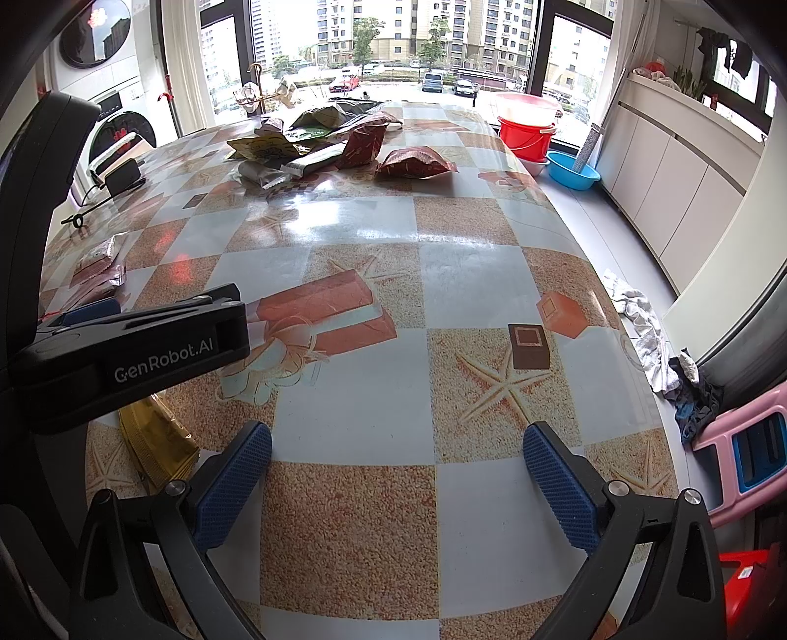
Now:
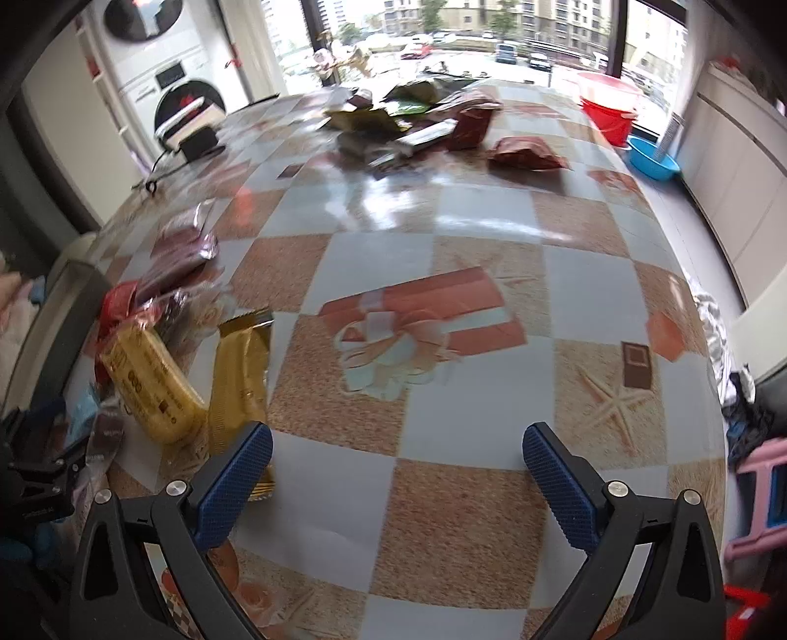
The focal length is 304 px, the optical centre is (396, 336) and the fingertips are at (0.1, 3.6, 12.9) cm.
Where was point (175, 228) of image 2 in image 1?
[91, 259]
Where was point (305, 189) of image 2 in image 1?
[205, 216]
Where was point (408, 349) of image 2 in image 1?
[278, 354]
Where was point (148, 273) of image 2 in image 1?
[67, 303]
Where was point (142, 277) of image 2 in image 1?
[63, 307]
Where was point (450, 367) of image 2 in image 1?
[318, 367]
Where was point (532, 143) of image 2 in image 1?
[418, 152]
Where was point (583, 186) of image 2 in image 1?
[472, 187]
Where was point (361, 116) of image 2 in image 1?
[261, 143]
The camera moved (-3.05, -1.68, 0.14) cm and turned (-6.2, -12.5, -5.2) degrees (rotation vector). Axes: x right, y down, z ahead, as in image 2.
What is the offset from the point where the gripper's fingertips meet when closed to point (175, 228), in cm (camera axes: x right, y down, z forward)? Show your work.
In image 1: (91, 259)
Lens distortion: too large to triangulate
Depth by eye ≈ 19.8 cm
Right of the camera ≈ -19.0 cm
Down from the camera ≈ -9.3 cm
From the fingertips = (right, down, depth) − fingertips = (-19.0, -9.3, 19.8) − (0.1, 3.6, 12.9) = (-19.1, -12.9, 6.9) cm
Between the fingers? no
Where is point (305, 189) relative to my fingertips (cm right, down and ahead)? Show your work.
In image 1: (205, 216)
Lens distortion: too large to triangulate
Depth by eye ≈ 22.4 cm
Right of the camera ≈ -7.6 cm
Down from the camera ≈ -12.3 cm
From the fingertips = (right, down, depth) − fingertips = (-7.6, -12.3, 22.4) − (0.1, 3.6, 12.9) = (-7.7, -15.9, 9.5) cm
Between the fingers? no
